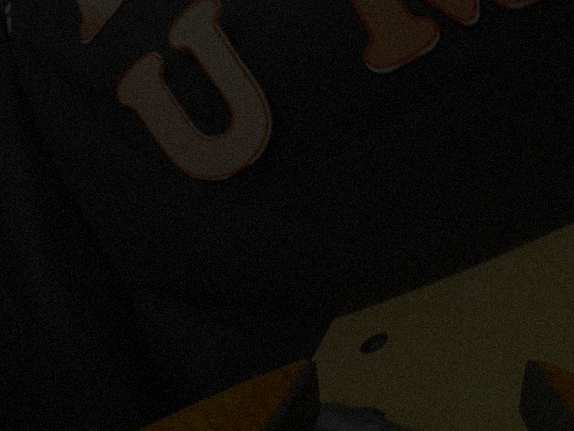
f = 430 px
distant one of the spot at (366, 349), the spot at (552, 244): the spot at (366, 349)
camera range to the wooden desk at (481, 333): 53.3 centimeters
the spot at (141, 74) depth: 80.9 centimeters
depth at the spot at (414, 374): 54.7 centimeters
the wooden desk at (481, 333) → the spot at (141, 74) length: 83.1 centimeters
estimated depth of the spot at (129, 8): 75.9 centimeters
